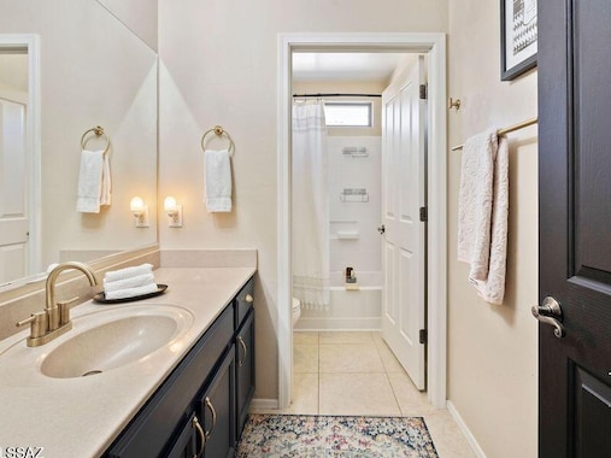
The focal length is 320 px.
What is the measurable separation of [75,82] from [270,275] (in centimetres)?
125

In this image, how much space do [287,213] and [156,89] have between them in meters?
1.02

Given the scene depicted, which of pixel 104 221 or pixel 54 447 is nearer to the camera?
pixel 54 447

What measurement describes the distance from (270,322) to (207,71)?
4.87ft

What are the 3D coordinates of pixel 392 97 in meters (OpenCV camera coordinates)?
(0.68, -1.03, 2.44)

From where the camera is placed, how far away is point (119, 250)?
63.3 inches

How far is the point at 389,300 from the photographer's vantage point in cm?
256

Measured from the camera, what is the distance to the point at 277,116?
5.97 feet

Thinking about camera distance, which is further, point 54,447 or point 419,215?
point 419,215

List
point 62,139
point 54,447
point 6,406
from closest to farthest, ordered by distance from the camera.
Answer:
1. point 54,447
2. point 6,406
3. point 62,139

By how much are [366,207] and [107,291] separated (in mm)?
2604

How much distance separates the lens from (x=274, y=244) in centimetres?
188

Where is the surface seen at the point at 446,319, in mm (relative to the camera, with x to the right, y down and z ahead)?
(816, 521, 1831)

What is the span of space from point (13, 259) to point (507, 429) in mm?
1866

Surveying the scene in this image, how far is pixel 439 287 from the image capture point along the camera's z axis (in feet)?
5.96

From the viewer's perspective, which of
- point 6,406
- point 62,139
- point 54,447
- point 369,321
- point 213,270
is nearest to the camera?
point 54,447

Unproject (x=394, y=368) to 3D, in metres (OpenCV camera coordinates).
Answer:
(0.65, 1.00, 2.32)

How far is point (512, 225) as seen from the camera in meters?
1.20

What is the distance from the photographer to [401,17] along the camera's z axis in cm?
176

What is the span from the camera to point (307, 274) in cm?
293

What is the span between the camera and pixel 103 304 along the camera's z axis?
1.30 meters

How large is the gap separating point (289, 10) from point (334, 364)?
233cm

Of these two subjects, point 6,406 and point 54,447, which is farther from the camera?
point 6,406
